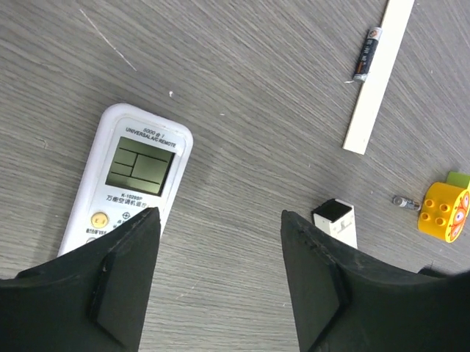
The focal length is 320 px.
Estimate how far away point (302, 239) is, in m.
0.109
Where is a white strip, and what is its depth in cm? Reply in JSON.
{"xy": [355, 135], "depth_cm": 27.3}
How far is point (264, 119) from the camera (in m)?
0.221
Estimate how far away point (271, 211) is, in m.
0.247
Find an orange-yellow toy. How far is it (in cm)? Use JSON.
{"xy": [448, 199], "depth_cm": 34.7}
